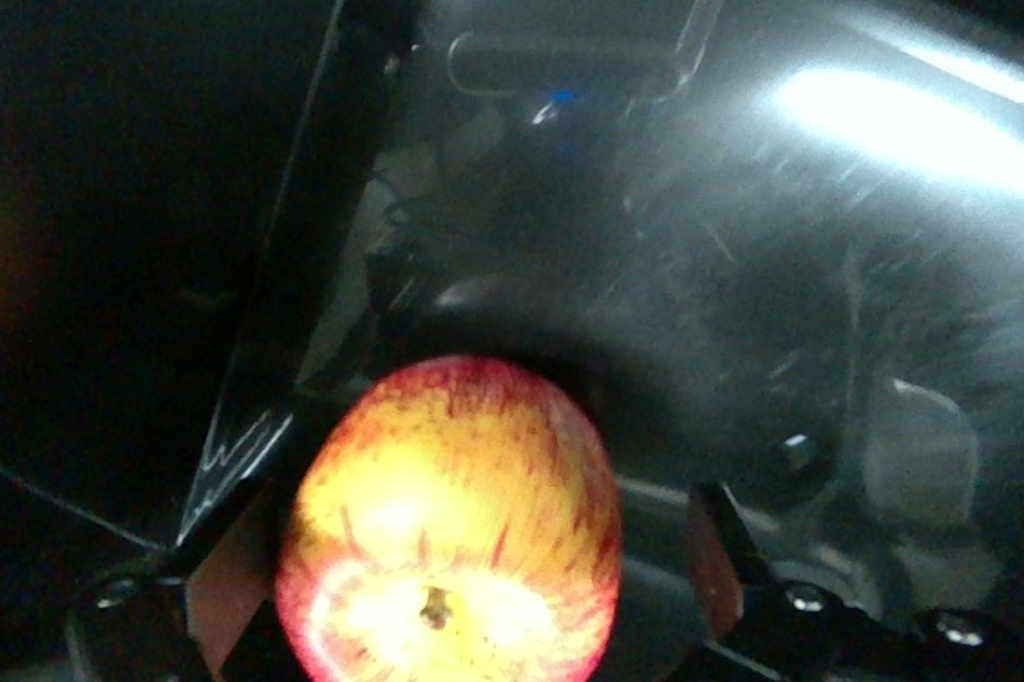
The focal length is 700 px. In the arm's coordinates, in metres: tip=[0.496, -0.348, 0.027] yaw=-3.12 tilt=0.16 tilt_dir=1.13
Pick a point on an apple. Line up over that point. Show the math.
Apple: pixel (458, 520)
Going straight down, the gripper lands at: (482, 520)
Error right in the image ≈ -0.001 m
Error up in the image ≈ 0.021 m
Image right, in the arm's axes = (cos(yaw), sin(yaw)) = (cos(-3.12), sin(-3.12)) = (-1.000, -0.022)
Image up, in the arm's axes = (-sin(yaw), cos(yaw)) = (0.022, -1.000)
Move = error right × image right + error up × image up = -0.001 × (-1.000, -0.022) + 0.021 × (0.022, -1.000) = (0.001, -0.021) m
New position = tip + move = (0.496, -0.348) + (0.001, -0.021) = (0.497, -0.369) m
Distance to move = √(0.001² + (-0.021)²) = 0.021 m
Lined up already (within 0.02 m)? 0.021 ≥ 0.02, so no
